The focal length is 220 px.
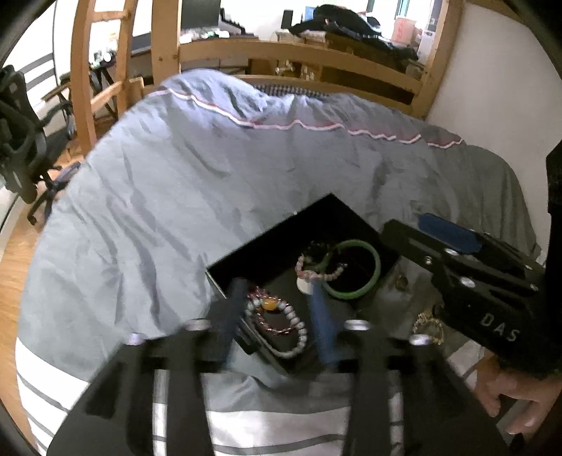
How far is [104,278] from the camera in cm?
17.2

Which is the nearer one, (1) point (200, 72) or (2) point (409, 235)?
(2) point (409, 235)

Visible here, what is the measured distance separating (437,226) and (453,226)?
0.01 meters

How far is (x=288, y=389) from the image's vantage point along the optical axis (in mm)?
173

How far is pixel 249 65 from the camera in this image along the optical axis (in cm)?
126.0

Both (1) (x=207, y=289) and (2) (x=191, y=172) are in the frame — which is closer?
(1) (x=207, y=289)

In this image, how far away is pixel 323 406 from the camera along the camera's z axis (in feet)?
0.50

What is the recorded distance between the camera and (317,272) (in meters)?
0.26

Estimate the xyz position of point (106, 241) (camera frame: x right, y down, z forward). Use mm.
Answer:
(-206, 10, 198)

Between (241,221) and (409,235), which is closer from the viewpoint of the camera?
(409,235)

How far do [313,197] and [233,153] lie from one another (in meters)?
0.15

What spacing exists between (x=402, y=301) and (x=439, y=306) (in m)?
0.08

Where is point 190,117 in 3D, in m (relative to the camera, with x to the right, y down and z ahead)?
(-0.164, -0.214, 0.335)

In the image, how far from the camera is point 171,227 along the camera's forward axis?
250 mm

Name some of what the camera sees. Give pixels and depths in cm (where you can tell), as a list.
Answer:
- green bangle (355, 270)
- grey bead bracelet (293, 326)
- pink bead bracelet (316, 272)
- black jewelry box (267, 242): 21.9 cm

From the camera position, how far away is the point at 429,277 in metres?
0.26

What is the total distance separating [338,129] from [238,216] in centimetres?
32.9

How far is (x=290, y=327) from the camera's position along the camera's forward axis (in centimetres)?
21.6
